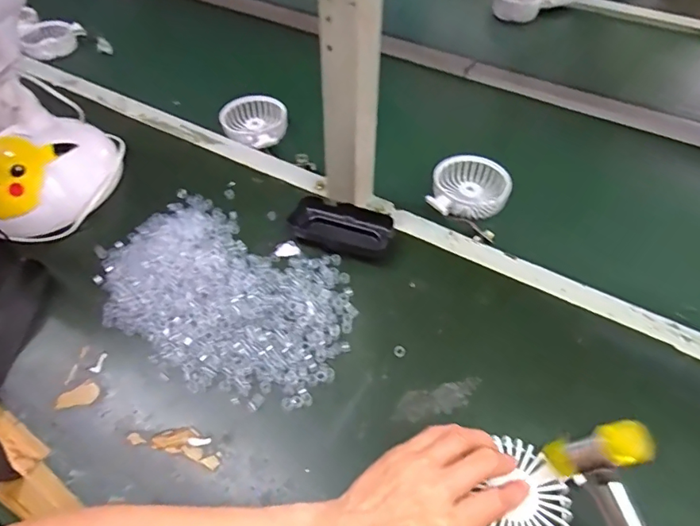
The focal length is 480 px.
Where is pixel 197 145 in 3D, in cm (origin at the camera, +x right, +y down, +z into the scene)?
(-20.5, -15.8, 64.8)

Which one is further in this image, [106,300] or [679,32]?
[679,32]

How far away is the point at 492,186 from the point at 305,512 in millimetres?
425

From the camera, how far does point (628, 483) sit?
377 mm

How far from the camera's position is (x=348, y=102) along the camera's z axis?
0.467m

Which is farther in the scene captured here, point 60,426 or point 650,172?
point 650,172

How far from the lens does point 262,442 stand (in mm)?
395

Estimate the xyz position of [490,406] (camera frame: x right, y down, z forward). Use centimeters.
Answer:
(11.9, 12.2, 41.0)

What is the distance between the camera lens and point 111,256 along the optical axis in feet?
1.672

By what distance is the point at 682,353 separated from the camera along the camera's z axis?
1.411 feet

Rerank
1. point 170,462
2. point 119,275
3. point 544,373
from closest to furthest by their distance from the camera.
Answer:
point 170,462
point 544,373
point 119,275

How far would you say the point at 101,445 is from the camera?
0.392m

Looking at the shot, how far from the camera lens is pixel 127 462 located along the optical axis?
1.260 feet

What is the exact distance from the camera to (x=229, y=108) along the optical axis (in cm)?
68.5

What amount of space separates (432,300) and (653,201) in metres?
0.632

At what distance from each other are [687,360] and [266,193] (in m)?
0.461

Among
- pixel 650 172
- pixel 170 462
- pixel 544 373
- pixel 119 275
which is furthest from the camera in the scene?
pixel 650 172

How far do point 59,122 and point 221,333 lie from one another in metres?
0.351

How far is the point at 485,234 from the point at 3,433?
50.0 cm

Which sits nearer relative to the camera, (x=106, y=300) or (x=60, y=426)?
(x=60, y=426)

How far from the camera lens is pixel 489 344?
457 mm

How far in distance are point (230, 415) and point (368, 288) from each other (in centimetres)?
17.5

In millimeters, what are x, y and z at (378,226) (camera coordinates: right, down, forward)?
(31, -39, 522)
